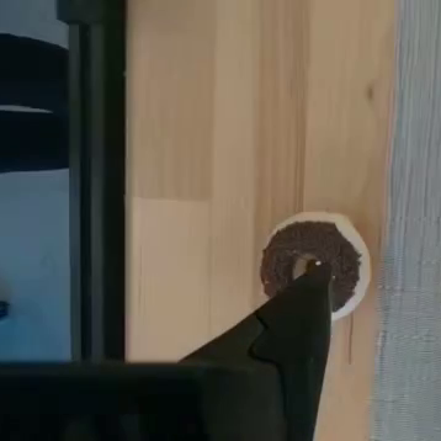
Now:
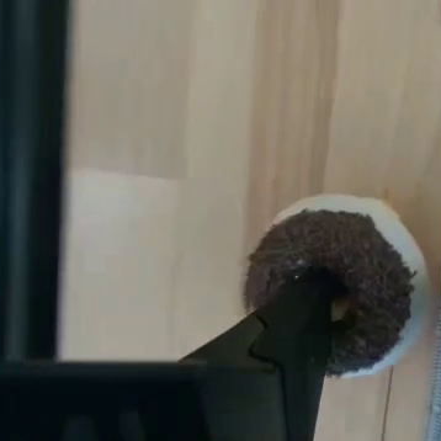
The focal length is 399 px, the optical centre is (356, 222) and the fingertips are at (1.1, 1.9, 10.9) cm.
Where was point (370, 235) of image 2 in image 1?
[334, 234]
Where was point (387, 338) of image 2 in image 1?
[347, 292]
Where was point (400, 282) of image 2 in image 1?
[353, 259]
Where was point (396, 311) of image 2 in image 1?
[351, 276]
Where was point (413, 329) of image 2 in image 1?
[361, 287]
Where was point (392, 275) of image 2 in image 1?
[348, 255]
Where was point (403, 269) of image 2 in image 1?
[354, 252]
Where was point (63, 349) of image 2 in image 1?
[131, 335]
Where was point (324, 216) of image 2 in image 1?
[308, 224]
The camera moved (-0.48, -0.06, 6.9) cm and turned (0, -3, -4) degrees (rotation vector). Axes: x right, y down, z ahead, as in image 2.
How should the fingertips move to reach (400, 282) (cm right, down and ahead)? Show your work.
Same point in image 1: (353, 259)
Lens distortion: small
Without the rotation = (353, 259) rotated by (0, 3, 4) degrees = (371, 259)
Parallax in x = 371 - 400 = -29 px
Pixels from centre = 371 - 356 = 15 px
Depth = (focal length × move right - pixels from centre × move ahead) / parallax = (399 × (-0.48) - 15 × 6.9) / (-29) = (-191.52 - 103.5) / (-29) = -295.02 / (-29) = 10.2 cm
Right of the camera = (x - centre x) × depth / focal length = (400 - 356) × 10.2 / 399 = 1.1 cm
Down from the camera = (y - centre y) × depth / focal length = (282 - 222) × 10.2 / 399 = 1.5 cm
Offset = (right, down, depth) - fingertips = (1.1, 1.5, 10.2) - (1.1, 1.9, 10.9) = (0.0, -0.4, -0.7) cm
Between the fingers? yes
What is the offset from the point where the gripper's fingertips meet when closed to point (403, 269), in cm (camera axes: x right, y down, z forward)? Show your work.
Same point in image 1: (354, 252)
Lens distortion: small
Without the rotation = (354, 252) rotated by (0, 3, 4) degrees = (373, 253)
Parallax in x = 373 - 403 = -30 px
Pixels from centre = 373 - 356 = 17 px
Depth = (focal length × move right - pixels from centre × move ahead) / parallax = (399 × (-0.48) - 17 × 6.9) / (-30) = (-191.52 - 117.3) / (-30) = -308.82 / (-30) = 10.3 cm
Right of the camera = (x - centre x) × depth / focal length = (403 - 356) × 10.3 / 399 = 1.2 cm
Down from the camera = (y - centre y) × depth / focal length = (269 - 222) × 10.3 / 399 = 1.2 cm
Offset = (right, down, depth) - fingertips = (1.2, 1.2, 10.3) - (1.1, 1.9, 10.9) = (0.1, -0.7, -0.6) cm
Between the fingers? yes
